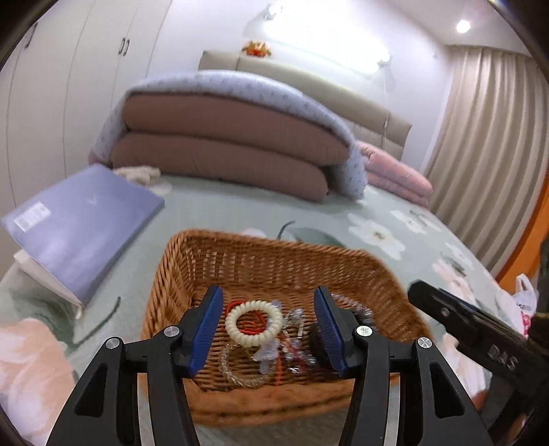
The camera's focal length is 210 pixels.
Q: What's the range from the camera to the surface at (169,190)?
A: roughly 423 millimetres
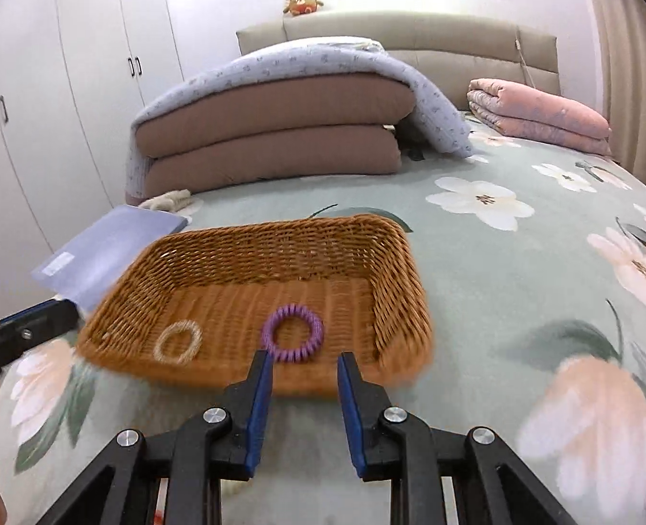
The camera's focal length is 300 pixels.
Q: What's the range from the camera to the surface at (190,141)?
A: roughly 572 millimetres
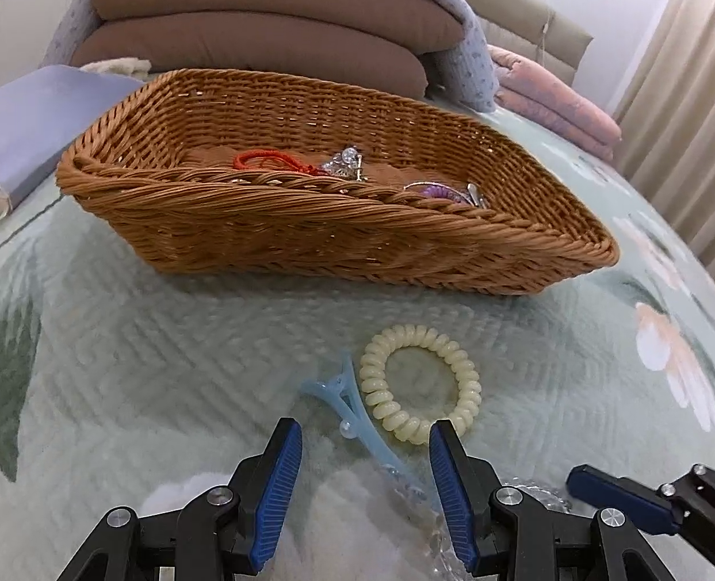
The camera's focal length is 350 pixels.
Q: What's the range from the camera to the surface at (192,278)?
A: roughly 156 millimetres
